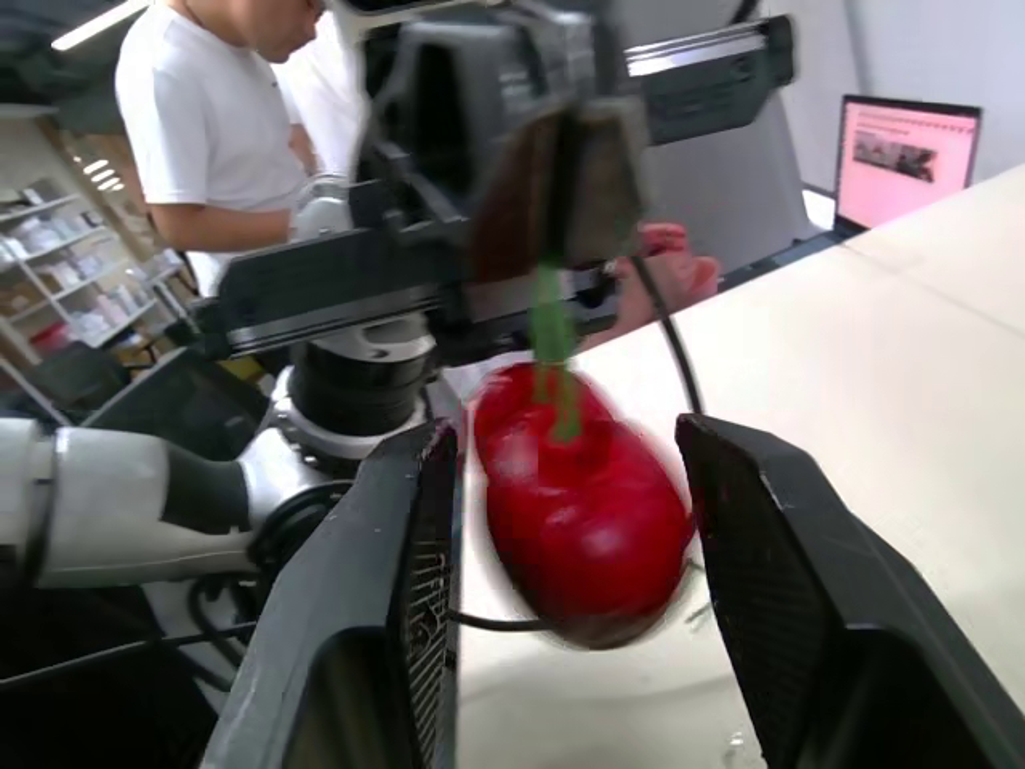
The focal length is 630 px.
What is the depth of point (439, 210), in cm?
9.1
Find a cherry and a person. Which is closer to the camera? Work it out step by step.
Cherry: pixel (580, 510), depth ≈ 7.9 cm
Person: pixel (210, 144), depth ≈ 93.2 cm
Depths: 7.9 < 93.2
Closer: cherry
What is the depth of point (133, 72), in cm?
89.4
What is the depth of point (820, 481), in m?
0.069
